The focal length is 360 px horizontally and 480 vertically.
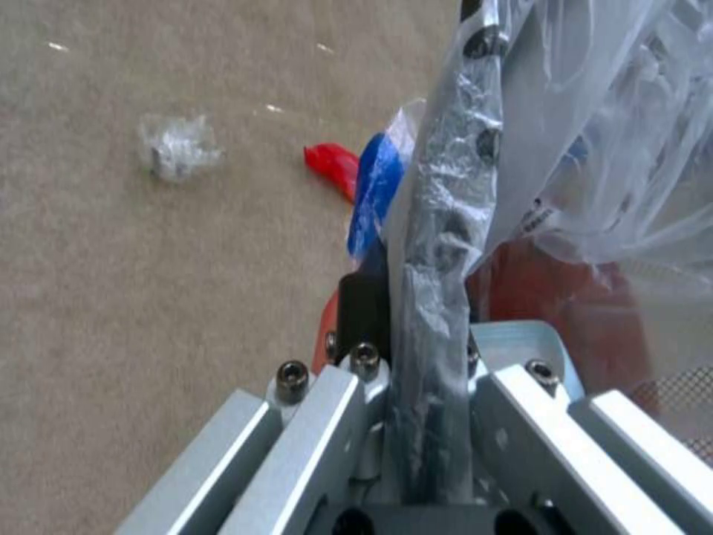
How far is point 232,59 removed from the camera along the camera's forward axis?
2.171 feet

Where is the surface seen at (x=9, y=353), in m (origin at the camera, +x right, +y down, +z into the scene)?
(-0.352, 0.064, 0.363)

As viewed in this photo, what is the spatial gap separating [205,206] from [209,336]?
0.492 ft

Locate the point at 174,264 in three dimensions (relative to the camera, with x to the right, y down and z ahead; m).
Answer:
(-0.237, -0.003, 0.470)

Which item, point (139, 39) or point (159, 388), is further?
point (139, 39)

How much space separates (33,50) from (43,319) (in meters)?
0.314

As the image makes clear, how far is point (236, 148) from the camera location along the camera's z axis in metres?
0.587

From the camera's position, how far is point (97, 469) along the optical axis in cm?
35.7

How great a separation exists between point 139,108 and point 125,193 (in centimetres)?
12.2

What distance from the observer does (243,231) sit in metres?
0.533

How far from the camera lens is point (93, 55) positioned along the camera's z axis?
0.539m

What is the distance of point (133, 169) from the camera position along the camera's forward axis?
0.496 m

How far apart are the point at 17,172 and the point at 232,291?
27.0 cm

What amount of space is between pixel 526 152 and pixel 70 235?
1.654ft

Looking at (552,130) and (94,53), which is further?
(94,53)

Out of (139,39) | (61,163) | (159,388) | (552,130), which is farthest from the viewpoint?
(139,39)

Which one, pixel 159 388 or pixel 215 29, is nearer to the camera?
pixel 159 388

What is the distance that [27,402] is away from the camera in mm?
355

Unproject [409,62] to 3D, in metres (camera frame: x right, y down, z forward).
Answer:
(0.135, -0.398, 0.935)

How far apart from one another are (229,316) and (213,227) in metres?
0.106

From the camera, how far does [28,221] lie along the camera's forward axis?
1.365ft

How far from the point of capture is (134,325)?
42.2 centimetres

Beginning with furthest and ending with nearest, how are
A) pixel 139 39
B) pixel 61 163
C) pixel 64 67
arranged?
pixel 139 39
pixel 64 67
pixel 61 163
